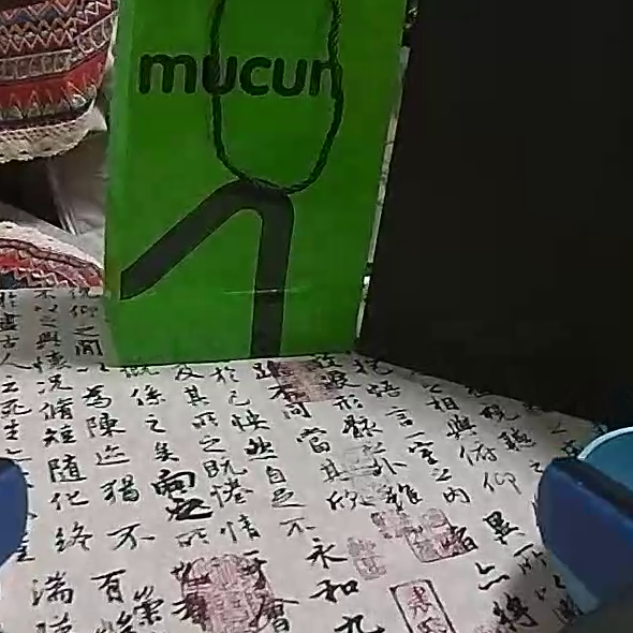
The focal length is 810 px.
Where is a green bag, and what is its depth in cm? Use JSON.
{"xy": [252, 63], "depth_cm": 48.5}
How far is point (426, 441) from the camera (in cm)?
51.8
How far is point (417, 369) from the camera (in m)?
0.593
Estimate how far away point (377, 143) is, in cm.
53.4
